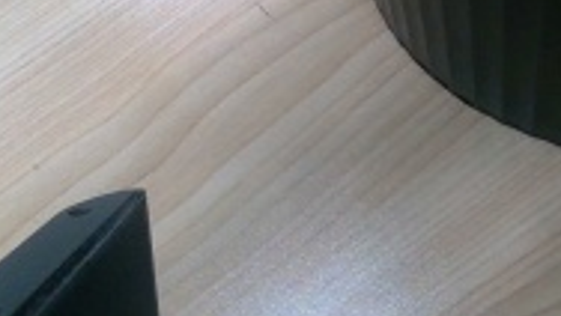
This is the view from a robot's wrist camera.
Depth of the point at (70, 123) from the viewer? 21.6 cm
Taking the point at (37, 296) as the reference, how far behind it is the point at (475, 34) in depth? 7.6 cm
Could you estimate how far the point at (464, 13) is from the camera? 14.8 cm
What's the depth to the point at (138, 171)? 19.8 cm
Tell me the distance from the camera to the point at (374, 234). 16.6 cm
